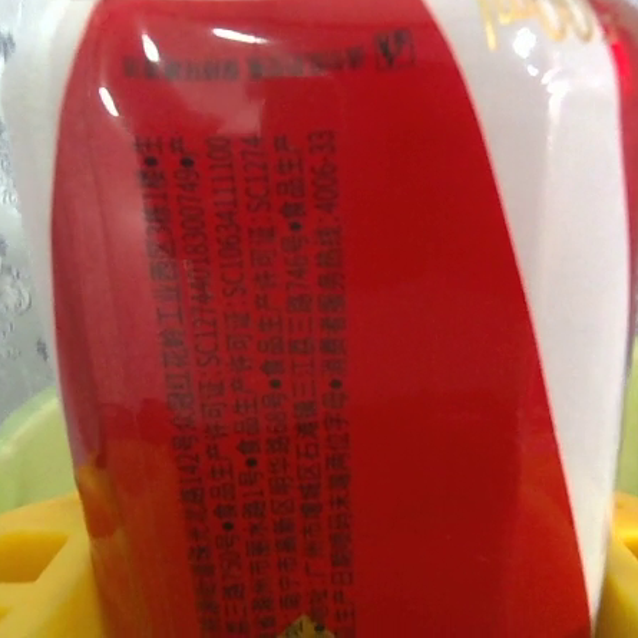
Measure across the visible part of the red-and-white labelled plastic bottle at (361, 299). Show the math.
True span ≈ 5.8 cm
Edges: (45, 299), (635, 299)
Apparent span = 635 - 45 = 590 px
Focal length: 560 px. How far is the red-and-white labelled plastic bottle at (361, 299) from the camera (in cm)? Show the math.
Distance from the camera = focal length × true span / apparent span = 560 × 5.8 / 590 = 5.5 cm
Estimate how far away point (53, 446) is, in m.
0.202
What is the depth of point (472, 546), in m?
0.058
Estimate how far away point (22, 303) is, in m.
0.281
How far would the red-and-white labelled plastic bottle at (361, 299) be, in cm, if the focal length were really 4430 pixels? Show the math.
Distance from the camera = focal length × true span / apparent span = 4430 × 5.8 / 590 = 43.5 cm
